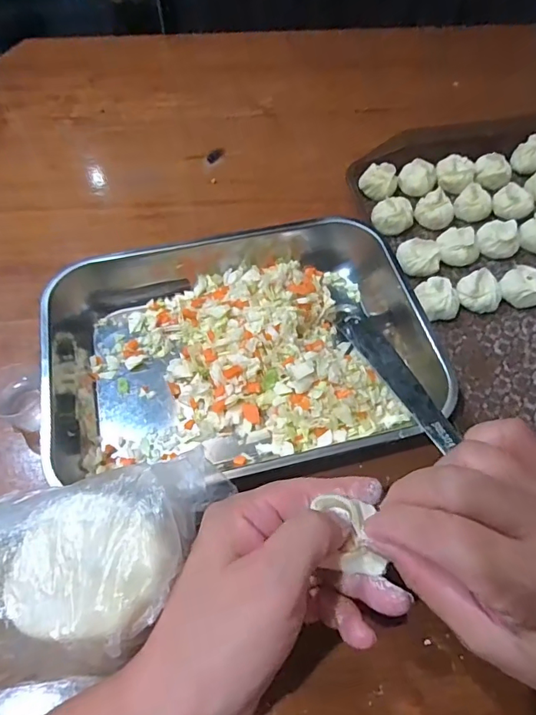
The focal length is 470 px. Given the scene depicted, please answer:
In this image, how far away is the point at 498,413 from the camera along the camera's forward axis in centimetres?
32.7

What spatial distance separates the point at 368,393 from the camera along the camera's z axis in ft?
1.019

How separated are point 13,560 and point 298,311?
0.224m

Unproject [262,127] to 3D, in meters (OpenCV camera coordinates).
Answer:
(-0.005, -0.241, 0.492)

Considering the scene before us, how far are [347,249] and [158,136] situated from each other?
0.849 ft

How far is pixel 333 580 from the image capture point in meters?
0.223

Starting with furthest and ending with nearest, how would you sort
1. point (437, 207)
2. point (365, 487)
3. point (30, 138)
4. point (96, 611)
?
point (30, 138), point (437, 207), point (365, 487), point (96, 611)

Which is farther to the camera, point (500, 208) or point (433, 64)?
point (433, 64)

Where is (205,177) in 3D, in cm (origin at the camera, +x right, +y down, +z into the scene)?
(-6.0, -17.3, 45.0)

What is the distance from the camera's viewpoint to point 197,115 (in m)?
0.513

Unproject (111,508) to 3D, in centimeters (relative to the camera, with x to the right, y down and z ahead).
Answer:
(-6.8, 6.5, 20.3)

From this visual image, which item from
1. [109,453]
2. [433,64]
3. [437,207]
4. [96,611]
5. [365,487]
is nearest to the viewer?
[96,611]

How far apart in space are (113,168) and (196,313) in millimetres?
201

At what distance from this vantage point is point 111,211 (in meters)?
0.419

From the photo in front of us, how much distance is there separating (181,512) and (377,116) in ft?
1.531

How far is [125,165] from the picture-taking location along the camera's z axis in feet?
1.495

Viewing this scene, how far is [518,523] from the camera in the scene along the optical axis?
0.171 m

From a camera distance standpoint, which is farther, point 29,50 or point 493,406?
point 29,50

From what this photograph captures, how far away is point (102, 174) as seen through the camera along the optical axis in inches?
17.56

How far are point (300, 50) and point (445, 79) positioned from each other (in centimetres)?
17.0

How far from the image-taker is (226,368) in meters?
0.322

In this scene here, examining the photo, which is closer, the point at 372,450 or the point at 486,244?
the point at 372,450

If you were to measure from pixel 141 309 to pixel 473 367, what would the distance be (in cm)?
25.4
